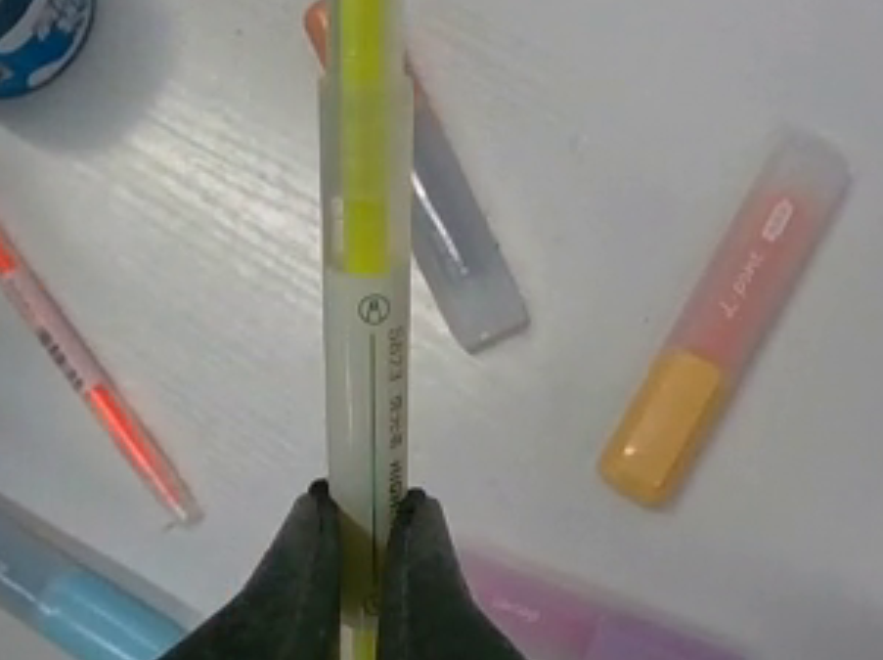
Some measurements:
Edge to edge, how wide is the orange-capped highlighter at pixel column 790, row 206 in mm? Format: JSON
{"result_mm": 23}

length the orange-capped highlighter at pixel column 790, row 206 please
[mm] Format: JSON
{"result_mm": 121}

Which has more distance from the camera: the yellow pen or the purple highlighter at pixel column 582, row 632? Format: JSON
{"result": "purple highlighter"}

